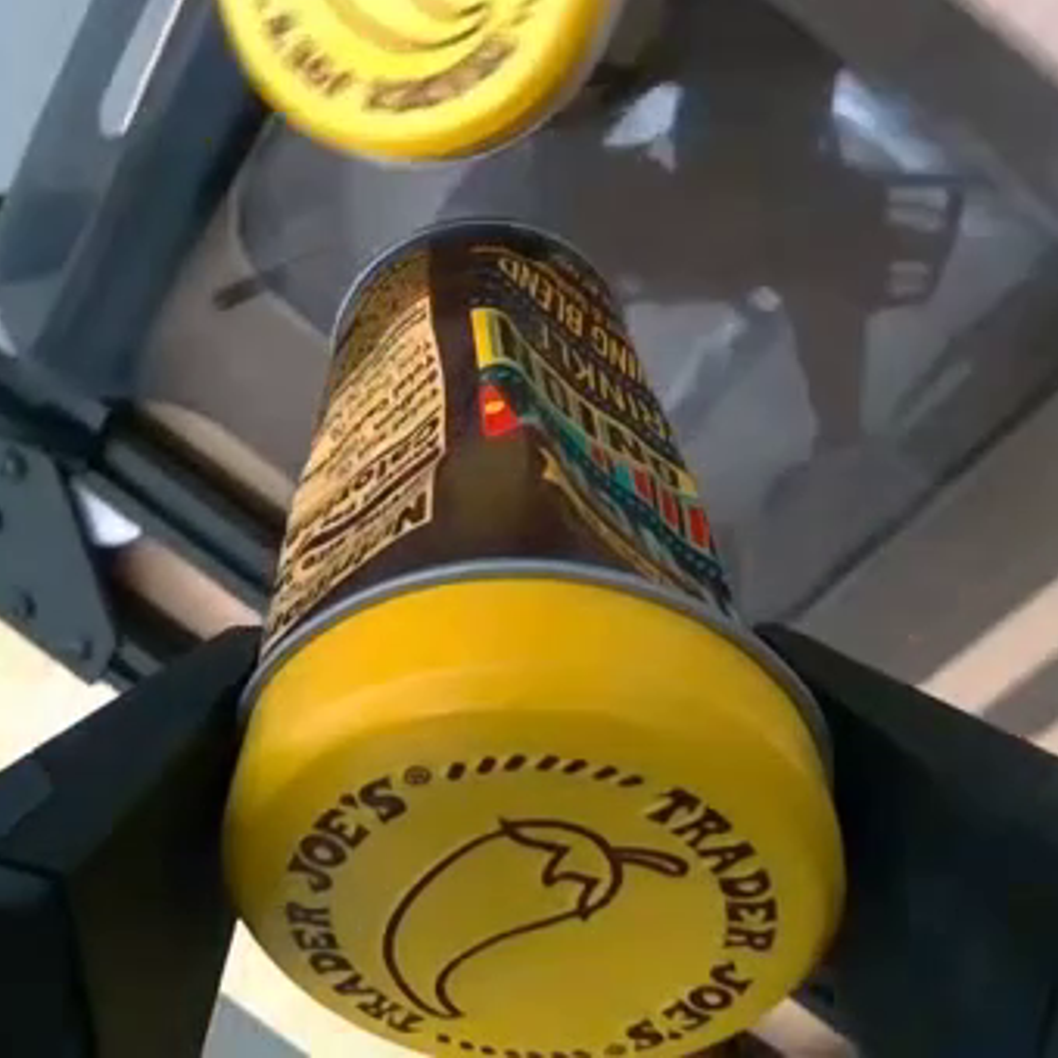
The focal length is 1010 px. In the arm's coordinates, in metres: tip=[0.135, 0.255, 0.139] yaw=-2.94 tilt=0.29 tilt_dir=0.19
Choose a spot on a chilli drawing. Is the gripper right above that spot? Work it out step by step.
Chilli drawing: pixel (427, 947)
Spot straight below the gripper: (512, 684)
Offset right in the picture ≈ 0.001 m
Offset up in the picture ≈ -0.001 m
Picture right, in the arm's axes = (cos(yaw), sin(yaw)) = (cos(-2.94), sin(-2.94)) = (-0.980, -0.200)
Picture up, in the arm's axes = (-sin(yaw), cos(yaw)) = (0.200, -0.980)
Move = offset right × picture right + offset up × picture up = 0.001 × (-0.980, -0.200) + (-0.001) × (0.200, -0.980) = (-0.001, 0.001) m
Target = tip + move = (0.135, 0.255) + (-0.001, 0.001) = (0.134, 0.256) m
Length of the move = √((-0.001)² + 0.001²) = 0.001 m
Lined up (within 0.02 m)? 0.001 < 0.02, so yes
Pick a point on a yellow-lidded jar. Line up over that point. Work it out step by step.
Yellow-lidded jar: pixel (530, 829)
Spot straight below the gripper: (512, 684)
Offset right in the picture ≈ 0.008 m
Offset up in the picture ≈ 0.012 m, ignoring height (the point only appears below the landing spot because of the viewpoint)
Picture right, in the arm's axes = (cos(yaw), sin(yaw)) = (cos(-2.94), sin(-2.94)) = (-0.980, -0.200)
Picture up, in the arm's axes = (-sin(yaw), cos(yaw)) = (0.200, -0.980)
Move = offset right × picture right + offset up × picture up = 0.008 × (-0.980, -0.200) + 0.012 × (0.200, -0.980) = (-0.005, -0.013) m
Target = tip + move = (0.135, 0.255) + (-0.005, -0.013) = (0.130, 0.242) m
Length of the move = √((-0.005)² + (-0.013)²) = 0.014 m
Lined up already (within 0.02 m)? 0.014 < 0.02, so yes
